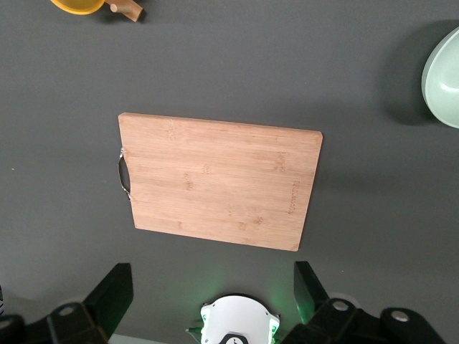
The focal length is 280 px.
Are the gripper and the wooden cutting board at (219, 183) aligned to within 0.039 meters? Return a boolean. True
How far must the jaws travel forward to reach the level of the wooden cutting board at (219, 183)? 327 millimeters
